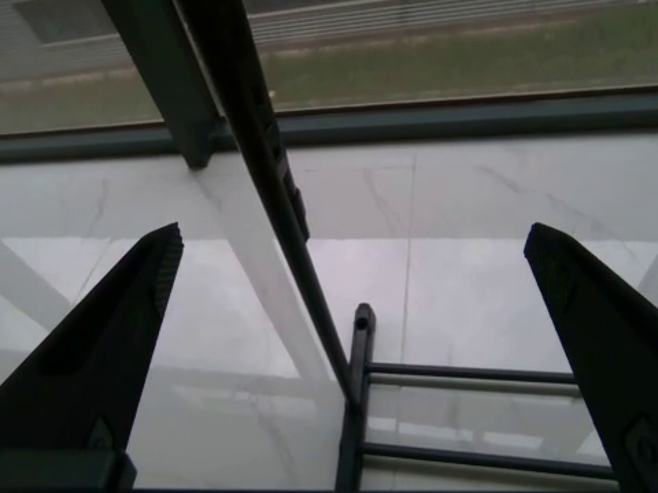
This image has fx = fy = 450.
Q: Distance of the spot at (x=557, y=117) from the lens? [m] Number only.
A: 1.113
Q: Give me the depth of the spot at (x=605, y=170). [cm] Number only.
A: 104.8
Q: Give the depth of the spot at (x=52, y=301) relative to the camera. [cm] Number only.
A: 107.9
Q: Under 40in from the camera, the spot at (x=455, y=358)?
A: Yep.
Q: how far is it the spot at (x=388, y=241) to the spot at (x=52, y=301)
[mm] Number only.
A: 836
